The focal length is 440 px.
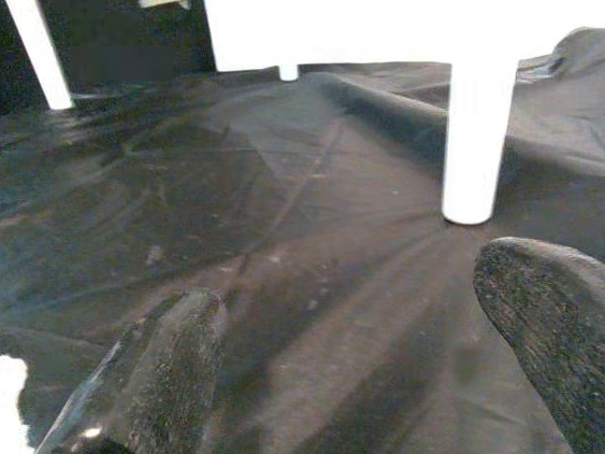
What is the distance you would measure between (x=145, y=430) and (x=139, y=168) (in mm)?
370

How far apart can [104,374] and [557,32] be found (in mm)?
740

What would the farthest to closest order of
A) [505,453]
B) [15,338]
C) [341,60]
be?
[341,60] → [15,338] → [505,453]

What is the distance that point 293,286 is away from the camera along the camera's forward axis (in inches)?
8.90

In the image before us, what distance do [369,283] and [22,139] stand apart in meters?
0.476

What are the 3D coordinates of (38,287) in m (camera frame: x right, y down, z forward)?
(-0.144, 0.033, 0.238)

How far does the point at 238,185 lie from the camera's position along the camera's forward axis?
0.346m

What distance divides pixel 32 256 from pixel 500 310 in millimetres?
272

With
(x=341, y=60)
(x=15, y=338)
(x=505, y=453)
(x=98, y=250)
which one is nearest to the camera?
(x=505, y=453)

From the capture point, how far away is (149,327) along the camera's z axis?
0.077 m

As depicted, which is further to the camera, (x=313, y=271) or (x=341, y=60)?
(x=341, y=60)

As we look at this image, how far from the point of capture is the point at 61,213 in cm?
32.1

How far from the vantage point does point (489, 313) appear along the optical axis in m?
0.101

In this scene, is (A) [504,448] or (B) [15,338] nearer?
(A) [504,448]

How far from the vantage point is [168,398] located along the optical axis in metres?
0.070

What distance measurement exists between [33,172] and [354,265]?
330mm

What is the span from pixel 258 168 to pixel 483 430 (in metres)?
0.272

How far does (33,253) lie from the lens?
272 mm

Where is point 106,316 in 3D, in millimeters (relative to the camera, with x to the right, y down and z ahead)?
(-96, 44, 213)

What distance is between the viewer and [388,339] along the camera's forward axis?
0.621 feet

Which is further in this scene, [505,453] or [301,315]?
[301,315]

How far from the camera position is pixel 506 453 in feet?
0.462

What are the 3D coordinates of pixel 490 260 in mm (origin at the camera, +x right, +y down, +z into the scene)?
(43, 8, 99)
